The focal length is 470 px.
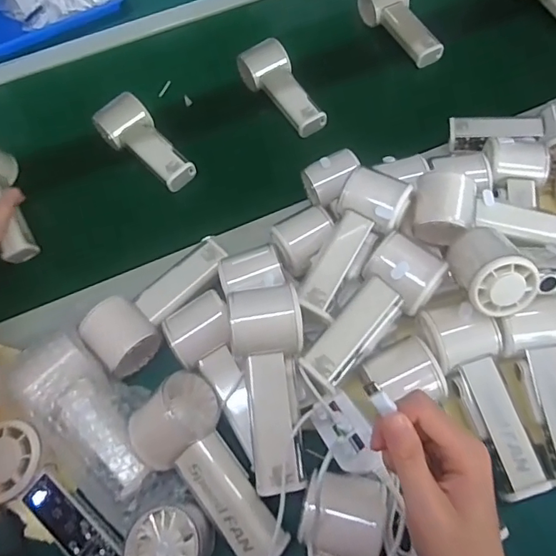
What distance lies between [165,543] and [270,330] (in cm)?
16.3

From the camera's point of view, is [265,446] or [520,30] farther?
[520,30]

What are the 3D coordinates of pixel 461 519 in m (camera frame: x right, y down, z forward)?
(0.101, 0.126, 0.286)

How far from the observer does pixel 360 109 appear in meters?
0.700

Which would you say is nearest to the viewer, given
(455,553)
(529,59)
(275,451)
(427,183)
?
(455,553)

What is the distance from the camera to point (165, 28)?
754 mm

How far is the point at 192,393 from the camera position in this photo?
42.7 centimetres

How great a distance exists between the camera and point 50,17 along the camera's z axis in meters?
0.717

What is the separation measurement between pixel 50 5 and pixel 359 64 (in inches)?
20.52

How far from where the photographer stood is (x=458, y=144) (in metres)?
0.533

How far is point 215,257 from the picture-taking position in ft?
1.628

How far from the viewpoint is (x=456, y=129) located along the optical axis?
1.732 ft

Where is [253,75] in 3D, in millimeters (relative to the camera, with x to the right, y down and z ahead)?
(-32, -272, 590)

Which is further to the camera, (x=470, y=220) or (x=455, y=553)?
(x=470, y=220)

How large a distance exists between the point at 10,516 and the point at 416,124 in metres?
0.663

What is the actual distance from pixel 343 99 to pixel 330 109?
0.025 m

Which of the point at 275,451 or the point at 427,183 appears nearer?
the point at 275,451

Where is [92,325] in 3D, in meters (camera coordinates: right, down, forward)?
(-0.173, 0.038, 0.464)

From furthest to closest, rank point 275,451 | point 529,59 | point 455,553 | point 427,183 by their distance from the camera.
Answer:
point 529,59 > point 427,183 > point 275,451 > point 455,553

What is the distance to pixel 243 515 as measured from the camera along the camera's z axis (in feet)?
1.303

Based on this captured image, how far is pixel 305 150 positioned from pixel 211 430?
0.467 meters

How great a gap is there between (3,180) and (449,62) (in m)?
0.650

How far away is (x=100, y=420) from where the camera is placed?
42.2cm
